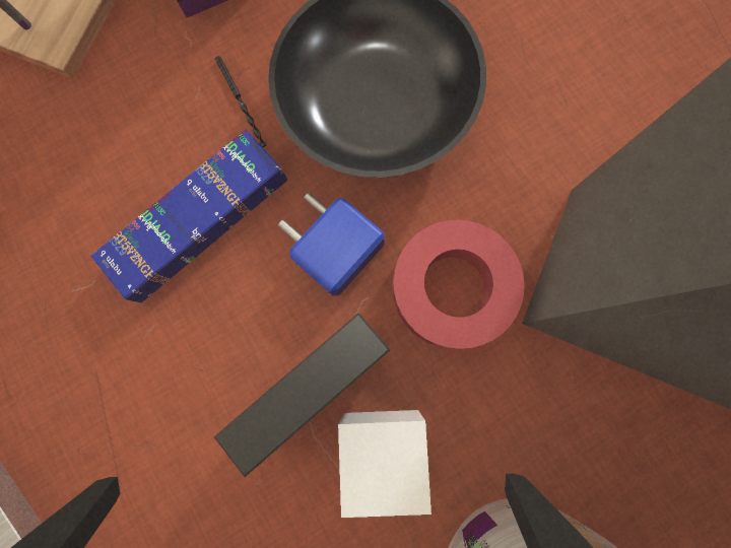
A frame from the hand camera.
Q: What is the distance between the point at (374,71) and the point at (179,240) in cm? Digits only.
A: 13.5
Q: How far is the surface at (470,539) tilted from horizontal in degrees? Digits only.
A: 85
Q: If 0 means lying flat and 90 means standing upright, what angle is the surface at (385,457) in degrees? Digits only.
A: 0
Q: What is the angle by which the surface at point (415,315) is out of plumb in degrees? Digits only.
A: 90
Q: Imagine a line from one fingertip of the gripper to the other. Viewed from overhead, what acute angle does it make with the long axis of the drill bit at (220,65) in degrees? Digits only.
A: 63
